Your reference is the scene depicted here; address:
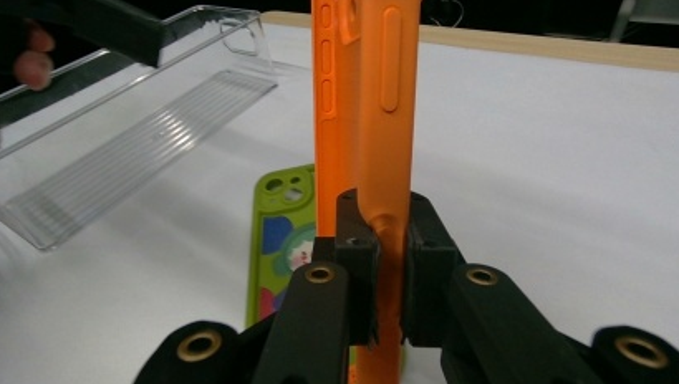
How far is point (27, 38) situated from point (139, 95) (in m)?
0.259

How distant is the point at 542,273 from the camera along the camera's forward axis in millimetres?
187

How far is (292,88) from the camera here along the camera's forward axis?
1.222 ft

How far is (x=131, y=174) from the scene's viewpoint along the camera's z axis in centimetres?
30.9

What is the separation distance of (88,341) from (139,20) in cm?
17.5

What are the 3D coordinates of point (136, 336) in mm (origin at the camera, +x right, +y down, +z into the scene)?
(-112, 80, 199)

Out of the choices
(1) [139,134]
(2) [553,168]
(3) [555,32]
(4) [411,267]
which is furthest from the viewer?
(3) [555,32]

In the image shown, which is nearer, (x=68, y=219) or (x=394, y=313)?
(x=394, y=313)

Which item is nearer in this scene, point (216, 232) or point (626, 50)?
point (216, 232)

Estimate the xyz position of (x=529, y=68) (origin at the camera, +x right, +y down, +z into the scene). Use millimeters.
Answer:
(177, -115, 331)

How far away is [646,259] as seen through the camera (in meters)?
0.183

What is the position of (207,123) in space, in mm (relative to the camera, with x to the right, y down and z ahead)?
(-127, -66, 349)

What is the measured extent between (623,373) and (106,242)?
291mm

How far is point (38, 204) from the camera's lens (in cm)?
29.9

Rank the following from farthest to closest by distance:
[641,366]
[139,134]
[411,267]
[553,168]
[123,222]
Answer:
[139,134], [123,222], [553,168], [411,267], [641,366]

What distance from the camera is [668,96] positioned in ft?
0.882

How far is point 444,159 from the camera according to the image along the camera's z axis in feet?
0.857

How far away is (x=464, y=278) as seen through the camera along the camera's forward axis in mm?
68

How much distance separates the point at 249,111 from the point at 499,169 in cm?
23.4

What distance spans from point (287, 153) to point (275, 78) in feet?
0.441

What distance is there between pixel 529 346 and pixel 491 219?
17.8cm

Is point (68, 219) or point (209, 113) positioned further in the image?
point (209, 113)

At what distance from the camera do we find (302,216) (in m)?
0.229
